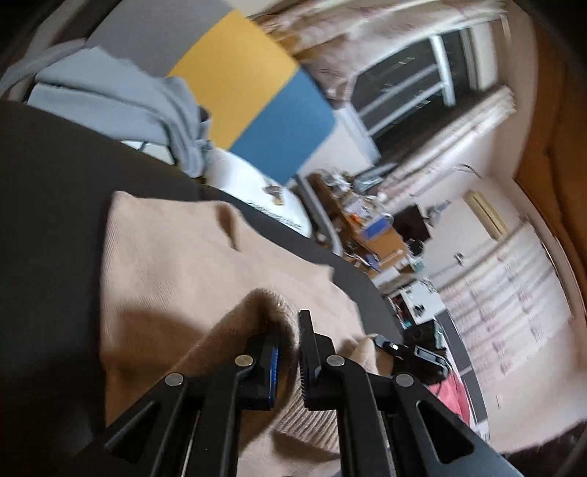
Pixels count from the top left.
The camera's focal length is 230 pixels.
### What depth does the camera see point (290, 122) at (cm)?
About 82.7cm.

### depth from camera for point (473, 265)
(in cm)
It's 236.2cm away.

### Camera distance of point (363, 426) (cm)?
Approximately 4.6cm.

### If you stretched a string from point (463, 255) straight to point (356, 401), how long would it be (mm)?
I'd say 3410mm.

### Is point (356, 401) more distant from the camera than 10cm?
Nope

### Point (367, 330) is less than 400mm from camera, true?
Nope

